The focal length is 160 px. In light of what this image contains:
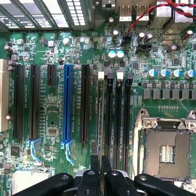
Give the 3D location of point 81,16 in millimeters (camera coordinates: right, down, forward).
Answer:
(-17, -82, 161)

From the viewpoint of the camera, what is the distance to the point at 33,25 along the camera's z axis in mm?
181

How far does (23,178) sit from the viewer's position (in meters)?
0.19

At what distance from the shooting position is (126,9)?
6.95 inches

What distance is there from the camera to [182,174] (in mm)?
188

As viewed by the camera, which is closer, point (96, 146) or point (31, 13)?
point (31, 13)

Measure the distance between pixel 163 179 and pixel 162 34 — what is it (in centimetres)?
16.7

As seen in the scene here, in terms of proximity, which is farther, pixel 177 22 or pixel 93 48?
pixel 93 48

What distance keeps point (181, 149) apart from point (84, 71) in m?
0.14

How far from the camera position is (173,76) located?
189 millimetres

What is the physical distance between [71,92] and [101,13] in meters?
0.10

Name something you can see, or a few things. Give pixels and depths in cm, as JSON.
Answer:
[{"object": "CPU socket", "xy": [169, 151], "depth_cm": 18.9}]

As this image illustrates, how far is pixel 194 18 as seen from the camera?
0.18 m

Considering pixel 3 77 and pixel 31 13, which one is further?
pixel 3 77

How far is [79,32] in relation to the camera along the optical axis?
194mm

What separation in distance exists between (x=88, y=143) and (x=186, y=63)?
0.15 m

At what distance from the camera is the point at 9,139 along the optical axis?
0.20 m

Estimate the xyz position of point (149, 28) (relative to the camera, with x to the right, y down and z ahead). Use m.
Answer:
(0.059, -0.081, 0.191)
